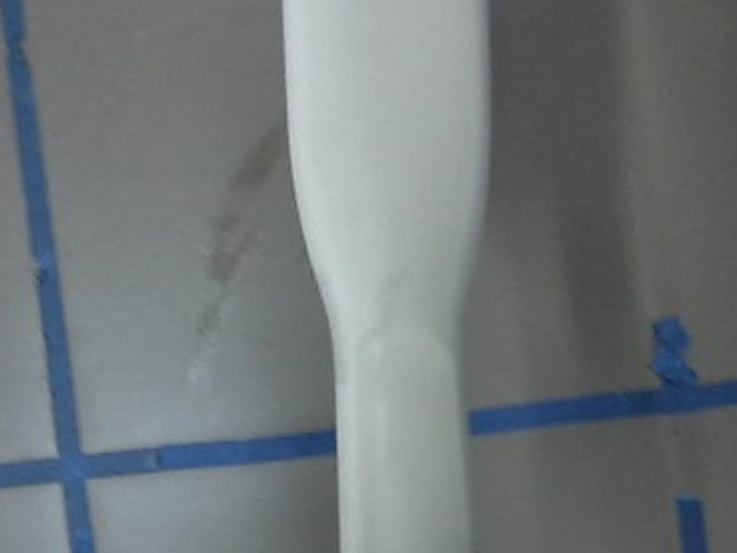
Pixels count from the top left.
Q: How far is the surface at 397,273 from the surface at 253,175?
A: Straight line: 21.6 cm.
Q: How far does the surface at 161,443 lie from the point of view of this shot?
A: I'd say 36.9 cm.
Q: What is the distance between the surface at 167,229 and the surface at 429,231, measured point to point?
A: I'd say 22.4 cm.
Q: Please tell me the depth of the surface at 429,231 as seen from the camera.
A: It's roughly 16.8 cm from the lens.
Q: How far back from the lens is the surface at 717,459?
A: It's about 36.1 cm away.
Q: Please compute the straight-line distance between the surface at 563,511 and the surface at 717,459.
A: Around 6.3 cm, point to point.
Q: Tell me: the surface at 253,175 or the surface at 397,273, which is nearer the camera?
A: The nearer one is the surface at 397,273.
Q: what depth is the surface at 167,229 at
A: Roughly 37.2 cm.
